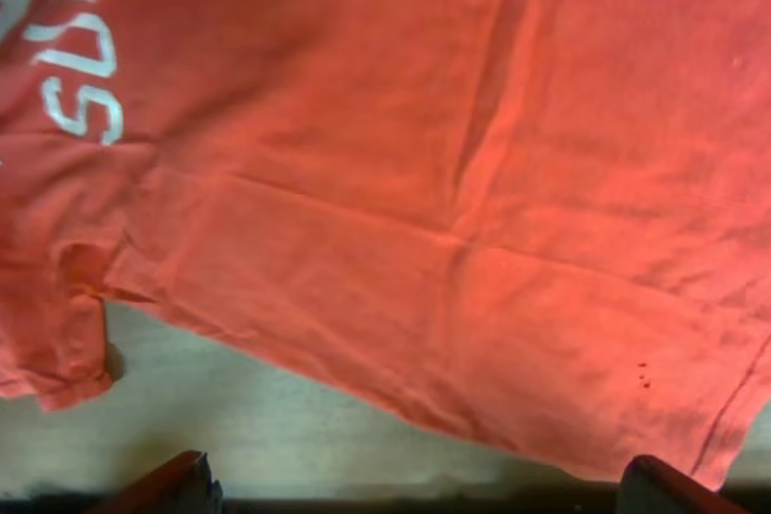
Does the ray from the fingers go within 35 millimetres of the T-shirt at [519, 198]? -> No.
How far away along the pointing direction is the T-shirt from the gripper fingertips? A rough figure will do. -> 171 millimetres.
